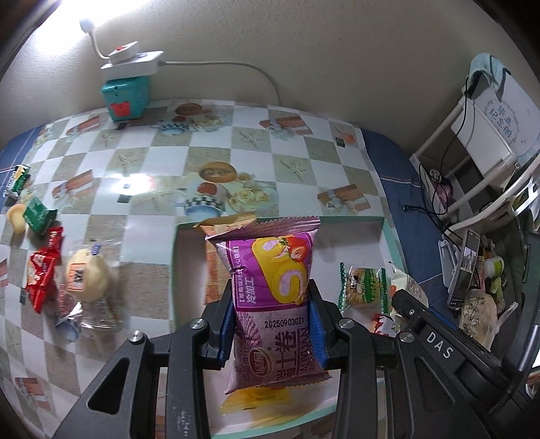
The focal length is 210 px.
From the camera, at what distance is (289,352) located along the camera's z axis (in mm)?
89

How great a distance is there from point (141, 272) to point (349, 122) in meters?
0.52

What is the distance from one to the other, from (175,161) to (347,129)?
0.35m

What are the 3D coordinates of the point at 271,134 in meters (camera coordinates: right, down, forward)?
(0.004, -0.173, 0.340)

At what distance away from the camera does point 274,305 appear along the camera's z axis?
0.09m

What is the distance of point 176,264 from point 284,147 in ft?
0.84

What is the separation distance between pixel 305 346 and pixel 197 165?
266 millimetres

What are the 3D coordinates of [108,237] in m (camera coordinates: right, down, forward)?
(-0.198, 0.007, 0.201)

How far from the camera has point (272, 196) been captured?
11.08 inches

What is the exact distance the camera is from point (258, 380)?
0.09 metres

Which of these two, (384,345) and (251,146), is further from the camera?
(251,146)

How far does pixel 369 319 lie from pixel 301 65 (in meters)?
0.45

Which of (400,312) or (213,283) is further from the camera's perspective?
(213,283)

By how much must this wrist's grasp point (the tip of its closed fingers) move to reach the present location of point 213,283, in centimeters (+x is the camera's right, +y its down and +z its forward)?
(-5.1, 1.2, 5.1)

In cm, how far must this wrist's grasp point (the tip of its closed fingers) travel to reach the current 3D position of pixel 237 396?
11.5

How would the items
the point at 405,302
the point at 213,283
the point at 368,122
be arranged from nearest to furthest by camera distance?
1. the point at 405,302
2. the point at 213,283
3. the point at 368,122

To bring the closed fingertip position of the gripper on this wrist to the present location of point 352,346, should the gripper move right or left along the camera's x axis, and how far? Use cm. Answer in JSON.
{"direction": "right", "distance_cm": 3.1}

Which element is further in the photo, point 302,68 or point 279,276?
point 302,68

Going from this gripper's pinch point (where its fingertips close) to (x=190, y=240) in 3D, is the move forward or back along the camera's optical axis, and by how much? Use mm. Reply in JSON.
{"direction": "forward", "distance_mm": 91}

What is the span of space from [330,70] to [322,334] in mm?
450

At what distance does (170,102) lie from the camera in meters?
0.33

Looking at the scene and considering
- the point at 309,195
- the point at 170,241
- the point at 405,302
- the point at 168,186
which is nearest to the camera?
the point at 405,302

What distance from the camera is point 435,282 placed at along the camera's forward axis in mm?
302

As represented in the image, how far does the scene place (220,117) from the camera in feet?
1.09

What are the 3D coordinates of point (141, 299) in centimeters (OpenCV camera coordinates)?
(-13.8, 7.3, 18.6)

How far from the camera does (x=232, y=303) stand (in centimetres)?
9.5

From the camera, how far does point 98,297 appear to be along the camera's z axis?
0.15 metres
